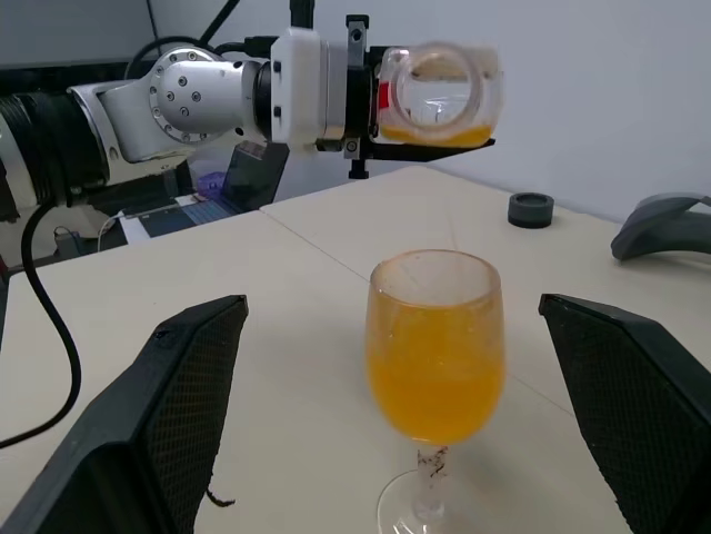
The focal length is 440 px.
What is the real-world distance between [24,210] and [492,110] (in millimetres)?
264

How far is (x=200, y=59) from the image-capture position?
0.263 metres

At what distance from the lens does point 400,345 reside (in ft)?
0.642

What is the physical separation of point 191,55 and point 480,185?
0.633m

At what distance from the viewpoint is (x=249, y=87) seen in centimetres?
25.6

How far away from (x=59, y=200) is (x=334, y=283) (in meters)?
0.319

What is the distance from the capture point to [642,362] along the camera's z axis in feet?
0.226

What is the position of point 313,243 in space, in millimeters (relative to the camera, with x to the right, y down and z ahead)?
(-51, -39, 637)

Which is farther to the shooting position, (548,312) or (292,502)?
(292,502)

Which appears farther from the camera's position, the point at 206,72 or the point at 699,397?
the point at 206,72

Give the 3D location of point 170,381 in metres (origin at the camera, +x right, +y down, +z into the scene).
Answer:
(-0.027, 0.017, 0.065)

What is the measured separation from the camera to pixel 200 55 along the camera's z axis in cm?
26.3

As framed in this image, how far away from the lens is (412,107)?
220 mm

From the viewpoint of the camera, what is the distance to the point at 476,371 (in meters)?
0.196

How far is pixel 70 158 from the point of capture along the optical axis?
25.1 cm

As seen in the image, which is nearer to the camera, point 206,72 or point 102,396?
point 102,396

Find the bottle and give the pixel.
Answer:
[436, 94]

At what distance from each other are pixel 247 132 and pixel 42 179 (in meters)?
0.119

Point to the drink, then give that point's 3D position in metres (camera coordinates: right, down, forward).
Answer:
(436, 136), at (0.045, -0.068, 0.222)
